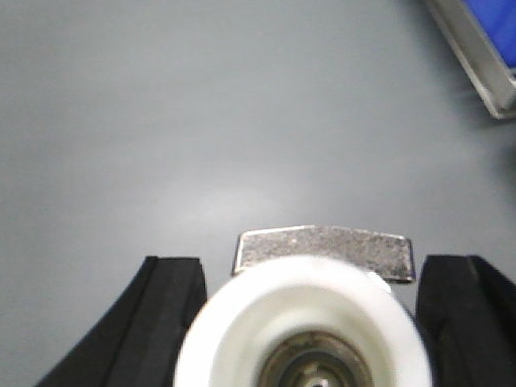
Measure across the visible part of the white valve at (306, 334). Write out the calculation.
True size: about 4.6 cm
Opposite edges: (186, 334), (419, 334)
Size in the image = 419 - 186 = 233 px
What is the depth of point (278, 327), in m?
0.110
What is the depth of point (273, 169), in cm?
136.2
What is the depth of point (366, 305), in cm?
10.8
